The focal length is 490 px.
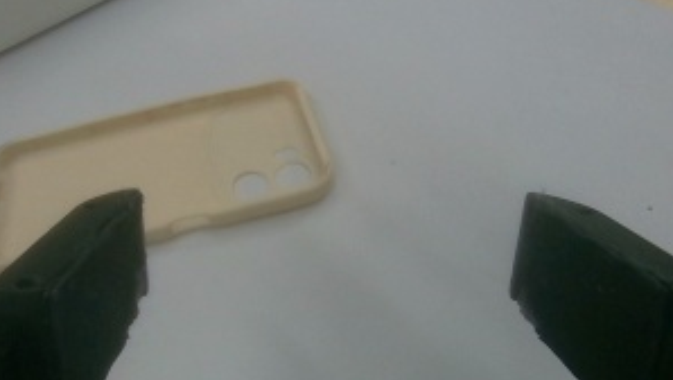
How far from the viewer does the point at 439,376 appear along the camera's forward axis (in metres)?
0.183

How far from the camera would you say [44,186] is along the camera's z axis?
235 mm

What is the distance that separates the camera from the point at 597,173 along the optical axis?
0.236 metres

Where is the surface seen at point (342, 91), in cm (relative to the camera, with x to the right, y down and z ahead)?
(0.3, -5.4, 27.3)

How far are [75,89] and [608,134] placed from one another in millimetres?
291

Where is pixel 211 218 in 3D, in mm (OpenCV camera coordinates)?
(-57, 13, 220)

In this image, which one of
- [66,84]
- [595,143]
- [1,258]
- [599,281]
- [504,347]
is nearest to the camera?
[599,281]

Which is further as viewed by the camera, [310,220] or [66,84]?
[66,84]

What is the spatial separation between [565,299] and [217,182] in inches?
7.04

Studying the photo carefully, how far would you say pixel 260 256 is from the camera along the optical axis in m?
0.213

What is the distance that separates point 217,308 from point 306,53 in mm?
165

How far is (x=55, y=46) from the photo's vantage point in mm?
306

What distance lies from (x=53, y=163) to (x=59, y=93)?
0.058 metres

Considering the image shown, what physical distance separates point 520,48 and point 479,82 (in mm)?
38

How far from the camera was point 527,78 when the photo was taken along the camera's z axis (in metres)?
0.276

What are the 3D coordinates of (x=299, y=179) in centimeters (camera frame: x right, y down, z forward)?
(-1.8, -0.5, 23.7)

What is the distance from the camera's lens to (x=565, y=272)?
8.7 centimetres

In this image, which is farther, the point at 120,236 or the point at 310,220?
the point at 310,220

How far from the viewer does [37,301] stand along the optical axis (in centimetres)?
6.1

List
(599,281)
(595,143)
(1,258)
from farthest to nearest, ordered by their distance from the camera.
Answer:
(595,143), (1,258), (599,281)

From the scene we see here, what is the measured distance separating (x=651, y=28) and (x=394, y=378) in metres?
0.251

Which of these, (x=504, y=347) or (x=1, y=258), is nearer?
(x=504, y=347)

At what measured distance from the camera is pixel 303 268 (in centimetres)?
20.9
